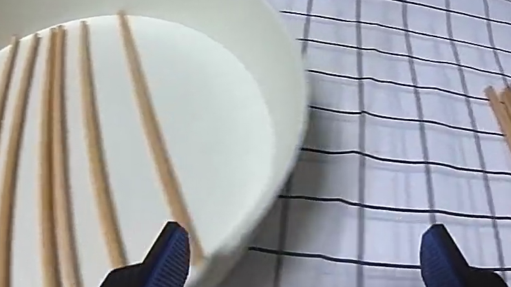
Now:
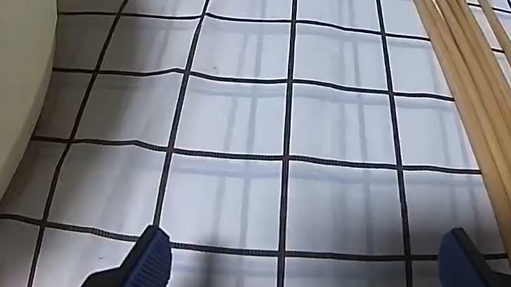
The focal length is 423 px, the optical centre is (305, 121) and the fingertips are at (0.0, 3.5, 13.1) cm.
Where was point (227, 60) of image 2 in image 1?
[385, 148]
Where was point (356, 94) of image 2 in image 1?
[465, 172]
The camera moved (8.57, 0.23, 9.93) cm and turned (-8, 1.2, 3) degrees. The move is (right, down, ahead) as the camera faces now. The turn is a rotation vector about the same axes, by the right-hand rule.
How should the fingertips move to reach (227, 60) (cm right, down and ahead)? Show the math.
Match in image 1: (385, 148)
Lens distortion: small
With the camera's turn undone = (385, 148) rotated by (8, -1.2, -3) degrees = (376, 85)
Parallax in x = 376 - 227 = 149 px
Pixels from centre = 376 - 305 = 71 px
Depth = (focal length * move right - pixels from centre * move ahead) / parallax = (423 * 8.57 - 71 * 9.93) / 149 = (3625.11 - 705.03) / 149 = 2920.08 / 149 = 19.6 cm
Right of the camera = (x - centre x) * depth / focal length = (227 - 305) * 19.6 / 423 = -3.6 cm
Down from the camera = (y - centre y) * depth / focal length = (60 - 121) * 19.6 / 423 = -2.8 cm
From the fingertips = (right, down, depth) - fingertips = (-3.6, -2.8, 19.6) - (0.0, 3.5, 13.1) = (-3.6, -6.3, 6.5) cm
Would closing now pinch that exact spot? no
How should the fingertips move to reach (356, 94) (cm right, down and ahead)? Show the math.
Match in image 1: (465, 172)
Lens distortion: too large to triangulate
Estimated depth: about 19.2 cm
Right of the camera = (x - centre x) * depth / focal length = (356 - 305) * 19.2 / 423 = 2.3 cm
Down from the camera = (y - centre y) * depth / focal length = (94 - 121) * 19.2 / 423 = -1.2 cm
From the fingertips = (right, down, depth) - fingertips = (2.3, -1.2, 19.2) - (0.0, 3.5, 13.1) = (2.3, -4.7, 6.1) cm
Would closing now pinch that exact spot? no
